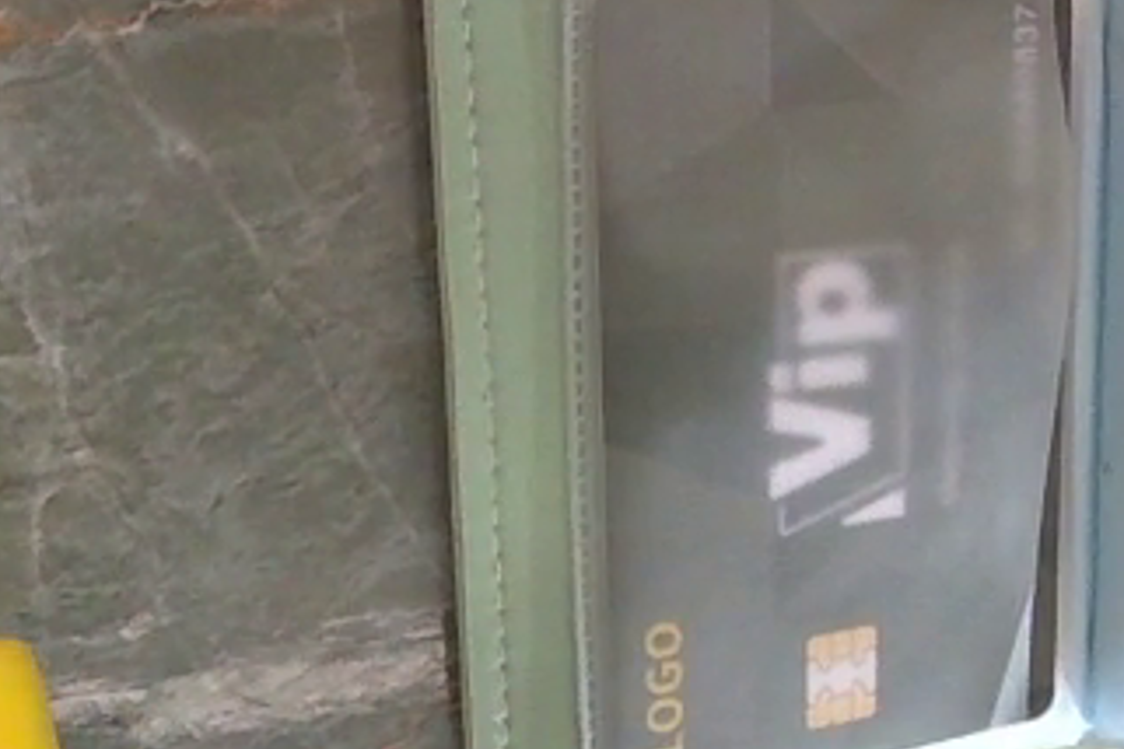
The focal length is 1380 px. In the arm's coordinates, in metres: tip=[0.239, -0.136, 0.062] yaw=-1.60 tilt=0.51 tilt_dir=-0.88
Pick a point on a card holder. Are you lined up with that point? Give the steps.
Card holder: at (502, 404)
Going straight down, the gripper lands at: (537, 494)
Gap right in the picture ≈ -0.003 m
Gap up in the picture ≈ 0.010 m
Picture right, in the arm's axes = (cos(yaw), sin(yaw)) = (cos(-1.60), sin(-1.60)) = (-0.029, -1.000)
Picture up, in the arm's axes = (-sin(yaw), cos(yaw)) = (1.000, -0.029)
Move = gap right × picture right + gap up × picture up = -0.003 × (-0.029, -1.000) + 0.010 × (1.000, -0.029) = (0.010, 0.003) m
New position = tip + move = (0.239, -0.136) + (0.010, 0.003) = (0.249, -0.133) m
Length of the move = √(0.010² + 0.003²) = 0.010 m
Lined up (within 0.02 m)? 0.010 < 0.02, so yes
